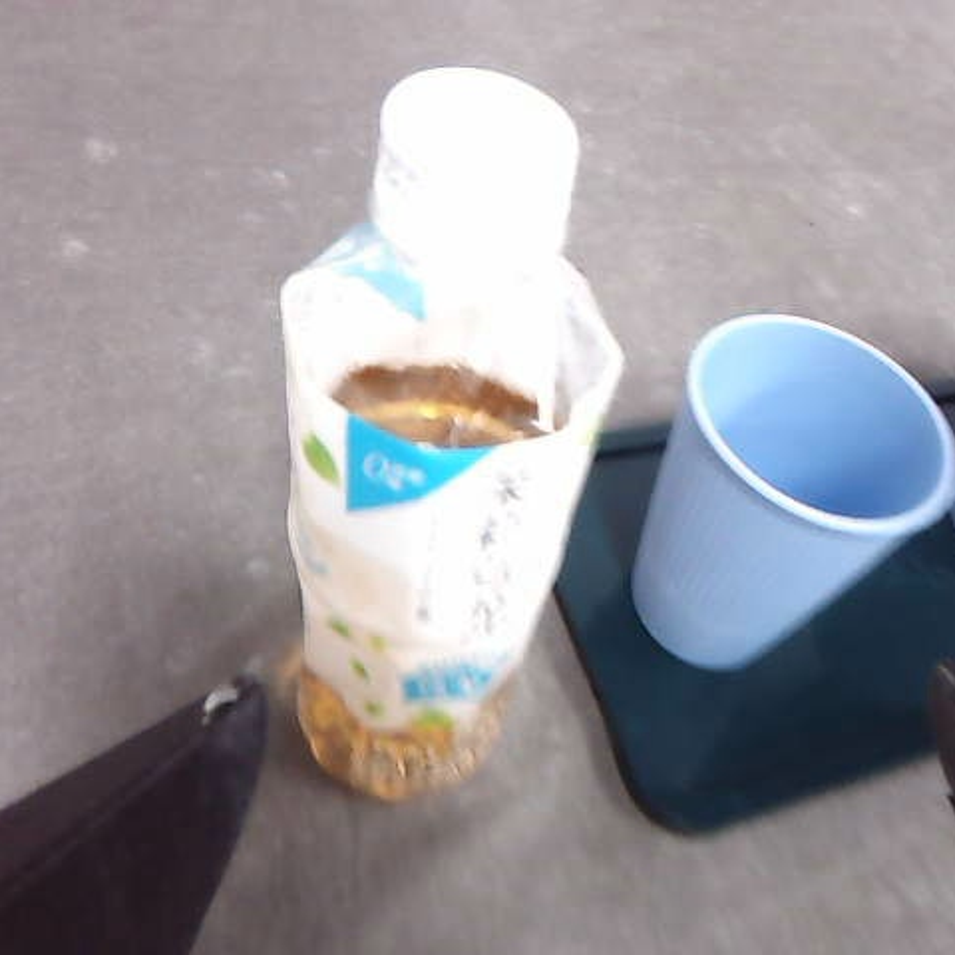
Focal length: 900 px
Tapping the cup on its right side as the camera sees it: will that move the cup away from the bottle at (456, 359)?
no
Does moving the cup to the image centre require increasing its x-coordinate?
no
